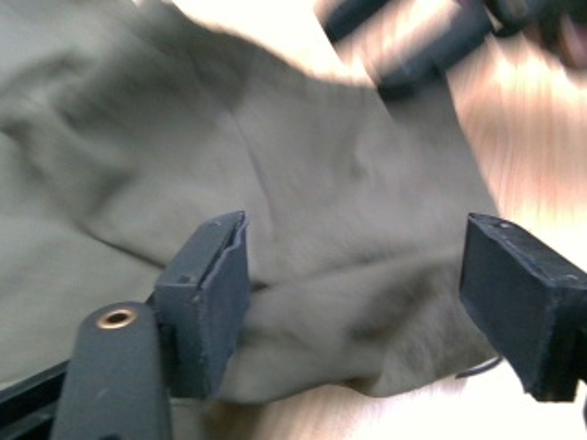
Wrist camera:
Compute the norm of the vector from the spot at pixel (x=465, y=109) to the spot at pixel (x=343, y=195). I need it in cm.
Around 11.9cm, point to point.
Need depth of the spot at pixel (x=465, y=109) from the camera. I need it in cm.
24.2cm or so.
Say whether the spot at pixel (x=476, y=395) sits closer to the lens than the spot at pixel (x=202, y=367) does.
No
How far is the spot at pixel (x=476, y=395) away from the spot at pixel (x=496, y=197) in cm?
It's about 10.6cm.
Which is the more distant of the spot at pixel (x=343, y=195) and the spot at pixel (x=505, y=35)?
The spot at pixel (x=343, y=195).
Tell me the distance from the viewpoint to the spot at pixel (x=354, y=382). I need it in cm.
13.7cm.
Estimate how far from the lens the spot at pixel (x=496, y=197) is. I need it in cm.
Roughly 20.7cm from the viewpoint.
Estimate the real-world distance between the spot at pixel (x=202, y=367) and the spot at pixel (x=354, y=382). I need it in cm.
Just about 8.3cm.
